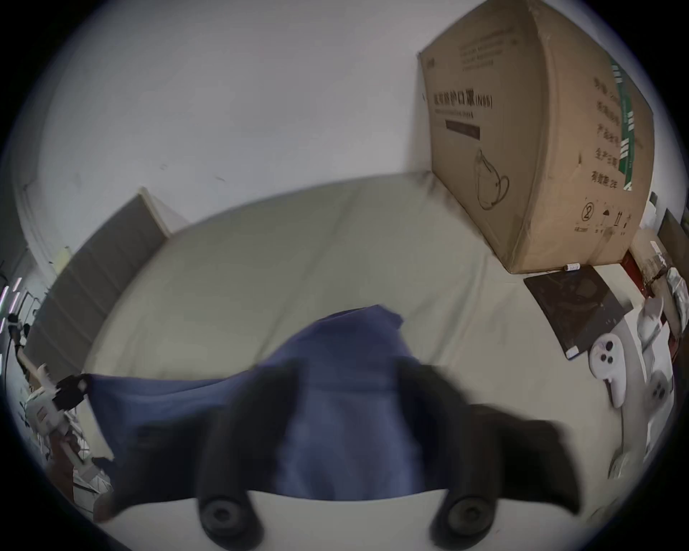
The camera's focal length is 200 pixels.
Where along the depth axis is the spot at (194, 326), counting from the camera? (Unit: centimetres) About 34.3 cm from the camera.
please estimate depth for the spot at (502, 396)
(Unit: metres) 0.164 m, roughly.
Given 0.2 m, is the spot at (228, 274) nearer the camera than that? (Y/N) N
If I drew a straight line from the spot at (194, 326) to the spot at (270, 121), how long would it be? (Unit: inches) Around 29.9 in, point to point.
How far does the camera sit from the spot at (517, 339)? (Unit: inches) 8.1 in from the camera.
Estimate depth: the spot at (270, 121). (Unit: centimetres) The camera is 61.3 cm from the spot at (270, 121).
